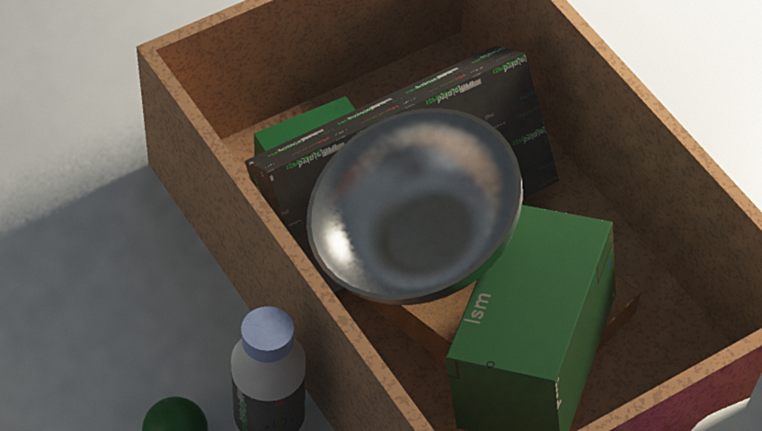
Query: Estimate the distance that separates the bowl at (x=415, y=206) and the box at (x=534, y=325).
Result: 4.9 inches.
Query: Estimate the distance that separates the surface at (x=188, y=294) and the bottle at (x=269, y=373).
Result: 6.1 inches.
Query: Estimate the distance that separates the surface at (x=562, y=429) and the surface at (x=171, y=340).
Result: 10.3 inches.
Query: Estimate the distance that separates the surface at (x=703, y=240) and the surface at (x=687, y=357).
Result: 3.1 inches.
